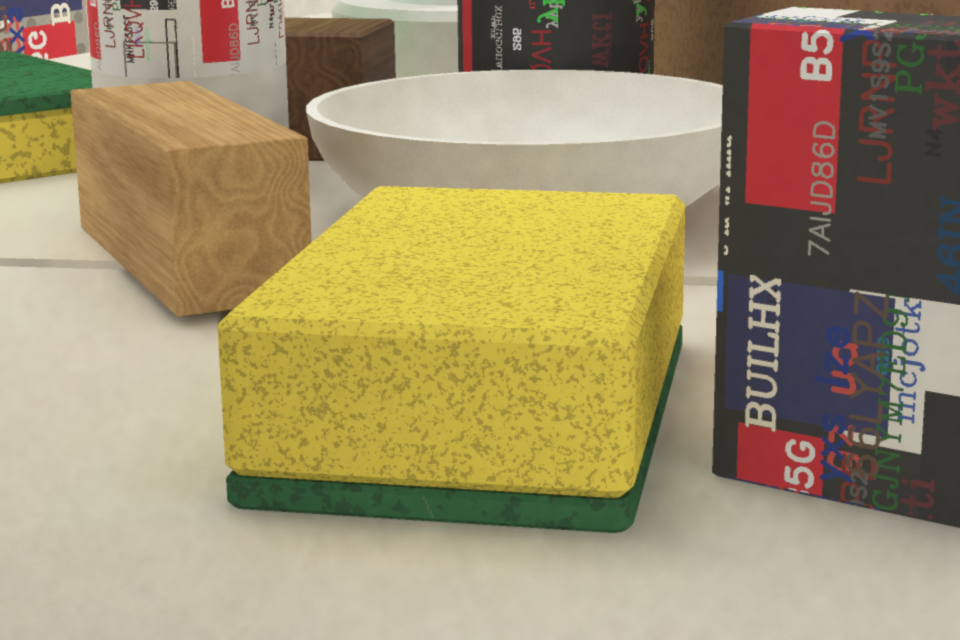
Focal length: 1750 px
1. I'd like to know the distance between the block at (190, 191) and the point at (222, 206).
The distance is about 0.9 centimetres.
2. For my depth test, please say which of the block at (190, 191) and the bowl at (525, 119) is the farther object.
I'd go with the bowl.
3. Distance of the sponge at (460, 360) relative to the bowl at (525, 119)?
Straight line: 27.4 centimetres.
4. Find the real distance, not the image one, between the point at (781, 52) and the point at (829, 105).
About 1.2 centimetres apart.
5. Checking: how far is the point at (781, 52) from my camera right now?
Estimated at 29.3 centimetres.
